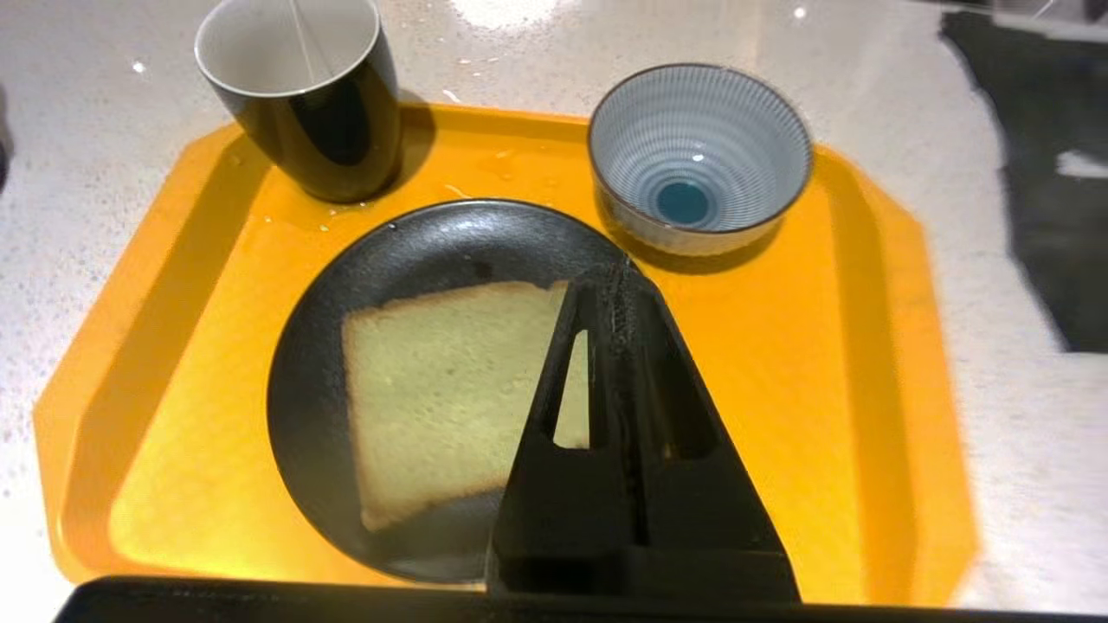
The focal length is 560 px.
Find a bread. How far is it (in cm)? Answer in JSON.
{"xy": [433, 390], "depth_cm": 25.7}
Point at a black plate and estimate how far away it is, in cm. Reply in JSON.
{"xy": [312, 407], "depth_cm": 26.5}
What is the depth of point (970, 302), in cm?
31.6
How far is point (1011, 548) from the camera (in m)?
0.258
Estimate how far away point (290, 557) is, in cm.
25.1
